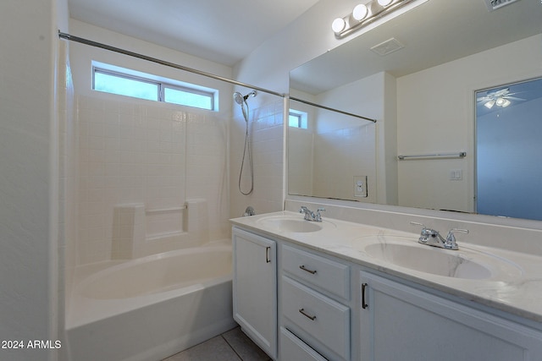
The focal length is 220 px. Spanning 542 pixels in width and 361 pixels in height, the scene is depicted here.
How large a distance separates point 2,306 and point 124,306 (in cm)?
54

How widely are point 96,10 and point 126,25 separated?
219mm

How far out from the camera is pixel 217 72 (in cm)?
262

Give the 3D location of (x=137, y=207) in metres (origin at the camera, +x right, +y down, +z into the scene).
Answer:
(-1.25, 0.25, 2.07)

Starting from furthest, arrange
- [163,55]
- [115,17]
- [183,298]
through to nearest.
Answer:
[163,55], [115,17], [183,298]

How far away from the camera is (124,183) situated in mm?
2055

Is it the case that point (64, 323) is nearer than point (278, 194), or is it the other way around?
point (64, 323)

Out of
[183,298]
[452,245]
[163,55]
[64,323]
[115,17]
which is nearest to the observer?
[452,245]

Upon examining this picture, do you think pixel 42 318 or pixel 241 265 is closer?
pixel 42 318

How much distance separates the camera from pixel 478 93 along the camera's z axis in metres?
1.01

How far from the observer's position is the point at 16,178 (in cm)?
91

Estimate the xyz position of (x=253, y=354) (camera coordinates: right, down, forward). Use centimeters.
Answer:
(-11, 114, 144)

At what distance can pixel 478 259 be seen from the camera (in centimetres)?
84

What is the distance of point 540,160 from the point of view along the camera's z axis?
87 centimetres

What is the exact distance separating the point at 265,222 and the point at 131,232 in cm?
136

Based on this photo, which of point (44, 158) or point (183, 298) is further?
point (183, 298)

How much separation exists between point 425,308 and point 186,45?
2726 mm

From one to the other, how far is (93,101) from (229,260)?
6.33ft

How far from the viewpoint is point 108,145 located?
1.98m

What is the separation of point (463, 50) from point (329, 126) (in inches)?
32.2

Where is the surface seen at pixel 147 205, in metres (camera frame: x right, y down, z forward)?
(-1.21, 0.25, 2.16)

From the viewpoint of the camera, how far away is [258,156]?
2.28m

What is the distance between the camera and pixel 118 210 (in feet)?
6.62
